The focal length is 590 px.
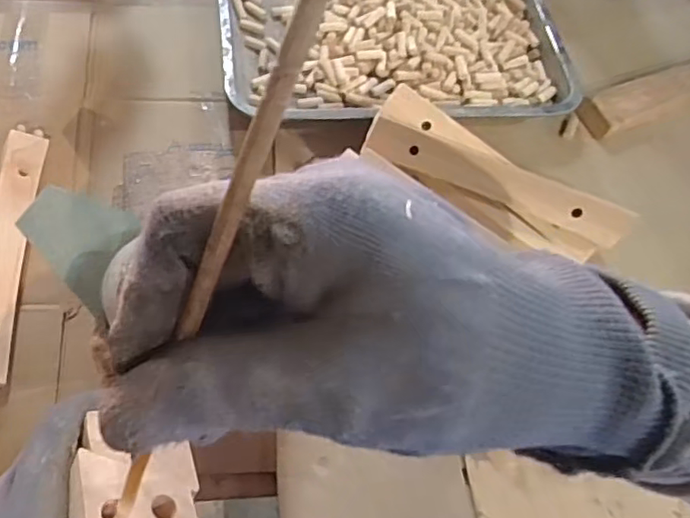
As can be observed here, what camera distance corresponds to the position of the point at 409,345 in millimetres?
134

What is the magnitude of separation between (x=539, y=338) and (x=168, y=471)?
15.1 centimetres

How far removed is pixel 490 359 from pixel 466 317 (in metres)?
0.01

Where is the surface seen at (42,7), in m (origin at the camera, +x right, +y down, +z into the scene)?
(-0.364, -0.304, 0.641)

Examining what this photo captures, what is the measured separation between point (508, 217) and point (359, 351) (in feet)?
1.72

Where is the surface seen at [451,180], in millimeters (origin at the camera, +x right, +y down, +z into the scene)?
(98, -78, 614)

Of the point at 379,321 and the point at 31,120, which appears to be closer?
the point at 379,321

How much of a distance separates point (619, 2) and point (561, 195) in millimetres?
409

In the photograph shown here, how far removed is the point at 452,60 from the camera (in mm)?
700

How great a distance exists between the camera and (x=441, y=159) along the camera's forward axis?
606 mm

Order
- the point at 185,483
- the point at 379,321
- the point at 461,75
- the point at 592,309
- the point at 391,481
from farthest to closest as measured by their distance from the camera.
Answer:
1. the point at 461,75
2. the point at 391,481
3. the point at 185,483
4. the point at 592,309
5. the point at 379,321

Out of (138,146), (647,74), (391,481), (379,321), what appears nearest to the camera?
(379,321)

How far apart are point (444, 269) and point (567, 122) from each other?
67.7cm

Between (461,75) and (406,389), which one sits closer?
(406,389)

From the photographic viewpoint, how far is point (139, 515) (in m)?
0.21

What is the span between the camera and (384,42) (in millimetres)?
696

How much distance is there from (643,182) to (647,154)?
34mm

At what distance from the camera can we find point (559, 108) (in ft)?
2.29

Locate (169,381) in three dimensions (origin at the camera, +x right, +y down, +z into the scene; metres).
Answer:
(-0.041, 0.029, 0.136)

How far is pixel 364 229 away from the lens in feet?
0.43

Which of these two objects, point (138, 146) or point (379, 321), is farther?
point (138, 146)

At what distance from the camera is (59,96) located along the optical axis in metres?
0.60

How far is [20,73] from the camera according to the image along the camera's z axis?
59.4 centimetres
